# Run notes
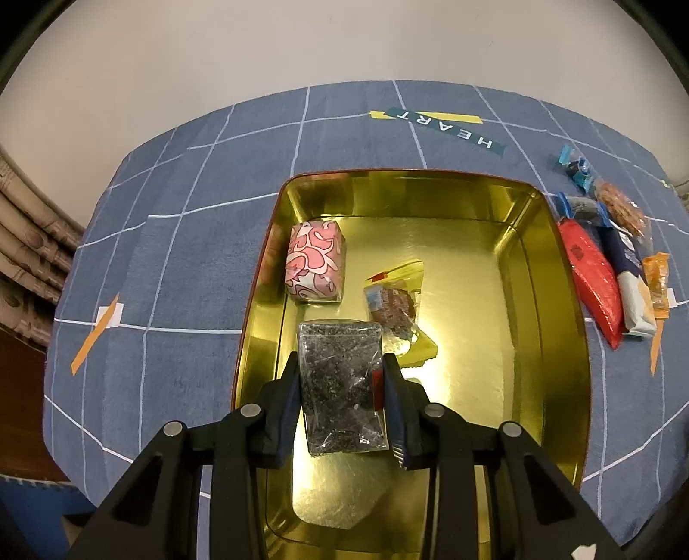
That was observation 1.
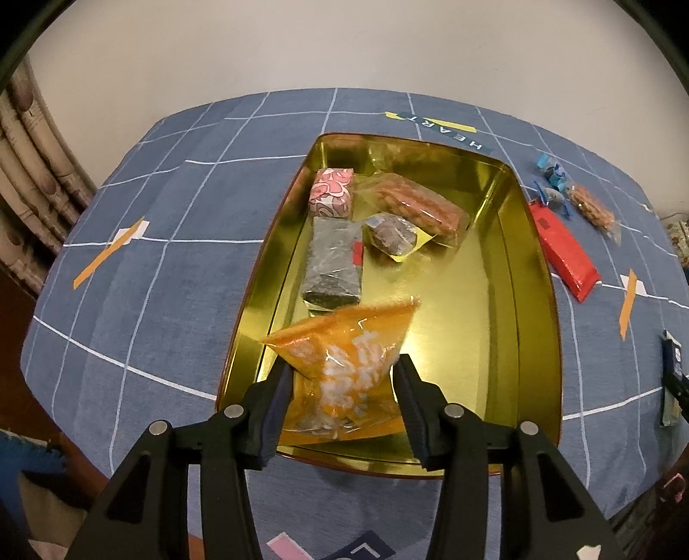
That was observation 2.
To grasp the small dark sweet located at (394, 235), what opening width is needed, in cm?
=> 4.2
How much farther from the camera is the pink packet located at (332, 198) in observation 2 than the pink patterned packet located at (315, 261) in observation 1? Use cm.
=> 3.8
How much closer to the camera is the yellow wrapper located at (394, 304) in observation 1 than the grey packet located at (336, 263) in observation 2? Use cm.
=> 2.1
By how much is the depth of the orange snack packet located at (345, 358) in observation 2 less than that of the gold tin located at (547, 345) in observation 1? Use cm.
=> 3.1
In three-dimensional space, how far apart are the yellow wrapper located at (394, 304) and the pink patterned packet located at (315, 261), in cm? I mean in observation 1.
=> 5.3
